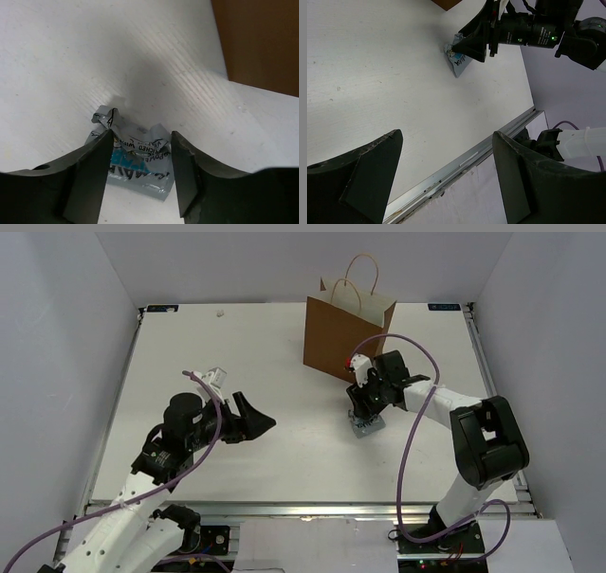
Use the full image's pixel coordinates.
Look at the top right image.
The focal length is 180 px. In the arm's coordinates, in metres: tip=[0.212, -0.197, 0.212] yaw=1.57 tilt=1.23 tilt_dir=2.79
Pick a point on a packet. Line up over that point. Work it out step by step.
Packet: at (457, 61)
Where the gripper would land: (363, 142)
Gap right in the image ≈ 0.189 m
Gap up in the image ≈ 0.196 m
Image right, in the arm's axes = (cos(yaw), sin(yaw)) = (cos(1.57), sin(1.57)) = (0.001, 1.000)
Image up, in the arm's axes = (-sin(yaw), cos(yaw)) = (-1.000, 0.001)
Move = gap right × image right + gap up × image up = 0.189 × (0.001, 1.000) + 0.196 × (-1.000, 0.001) = (-0.196, 0.189) m
Goal = tip + move = (0.212, -0.197) + (-0.196, 0.189) = (0.016, -0.008) m
Length of the move = √((-0.196)² + 0.189²) = 0.272 m
Already lined up (within 0.02 m)? 0.272 ≥ 0.02, so no
